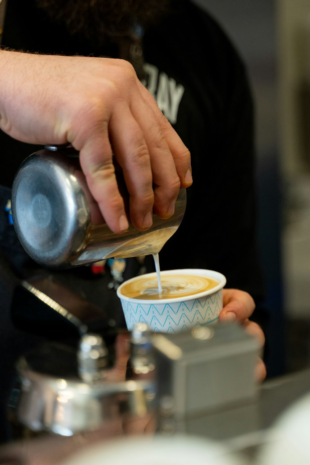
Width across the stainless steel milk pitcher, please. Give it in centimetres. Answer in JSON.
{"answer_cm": 8.2}
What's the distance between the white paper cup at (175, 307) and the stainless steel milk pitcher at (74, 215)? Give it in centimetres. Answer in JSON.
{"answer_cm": 10.2}
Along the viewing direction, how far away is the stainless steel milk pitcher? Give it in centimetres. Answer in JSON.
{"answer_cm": 51.2}
